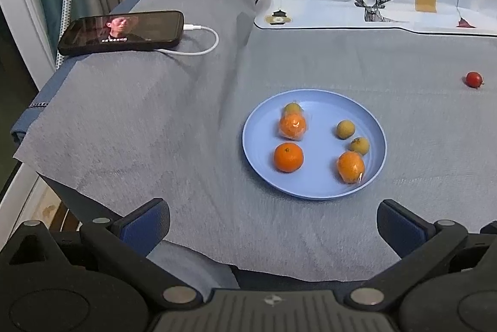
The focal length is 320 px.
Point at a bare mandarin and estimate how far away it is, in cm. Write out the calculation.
Pixel: (288, 157)
Endpoints: (288, 142), (288, 173)
Span in pixels = 173 - 142 = 31 px
Physical span ≈ 3.9 cm
Depth = focal length · physical span / span in pixels = 320 · 3.9 / 31 = 40.3 cm
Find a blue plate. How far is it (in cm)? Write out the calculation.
Pixel: (259, 163)
Endpoints: (241, 144), (386, 144)
Span in pixels = 386 - 241 = 145 px
Physical span ≈ 20.0 cm
Depth = focal length · physical span / span in pixels = 320 · 20.0 / 145 = 44.1 cm
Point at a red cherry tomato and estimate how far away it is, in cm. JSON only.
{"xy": [473, 79], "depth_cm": 54.7}
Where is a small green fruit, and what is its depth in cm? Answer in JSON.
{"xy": [292, 109], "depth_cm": 46.8}
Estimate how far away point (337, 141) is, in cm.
45.3
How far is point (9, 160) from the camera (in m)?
0.794
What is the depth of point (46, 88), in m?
0.297
